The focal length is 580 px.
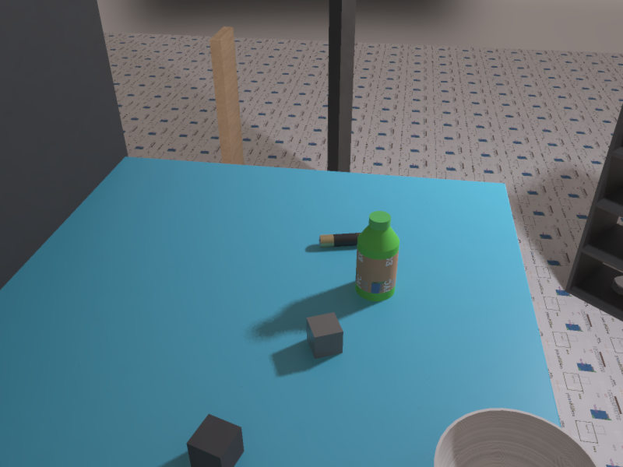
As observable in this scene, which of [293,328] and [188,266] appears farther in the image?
[188,266]

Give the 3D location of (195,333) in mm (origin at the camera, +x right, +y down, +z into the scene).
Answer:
(-158, 136, 796)

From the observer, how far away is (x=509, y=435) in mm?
618

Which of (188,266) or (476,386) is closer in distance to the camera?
(476,386)

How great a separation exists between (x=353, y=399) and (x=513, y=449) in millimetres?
185

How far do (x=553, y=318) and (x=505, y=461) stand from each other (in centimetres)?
164.8

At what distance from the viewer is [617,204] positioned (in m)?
2.00

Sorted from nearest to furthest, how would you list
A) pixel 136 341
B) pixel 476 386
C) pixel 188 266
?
pixel 476 386 < pixel 136 341 < pixel 188 266

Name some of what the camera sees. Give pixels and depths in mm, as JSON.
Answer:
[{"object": "block", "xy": [216, 444], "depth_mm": 603}, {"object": "cube", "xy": [325, 335], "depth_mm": 738}, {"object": "bottle", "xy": [377, 258], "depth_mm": 806}, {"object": "battery", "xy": [339, 240], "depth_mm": 950}]

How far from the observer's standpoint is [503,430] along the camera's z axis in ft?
2.03

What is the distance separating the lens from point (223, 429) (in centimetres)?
61.8

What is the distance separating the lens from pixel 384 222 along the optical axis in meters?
0.79

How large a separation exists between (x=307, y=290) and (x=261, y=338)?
11.9cm

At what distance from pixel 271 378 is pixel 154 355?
160 millimetres

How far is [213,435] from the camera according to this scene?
2.006ft

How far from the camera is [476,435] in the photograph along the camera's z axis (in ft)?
2.02

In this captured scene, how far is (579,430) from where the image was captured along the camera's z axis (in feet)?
5.65

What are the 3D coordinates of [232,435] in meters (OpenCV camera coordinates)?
(-0.083, 0.211, 0.611)
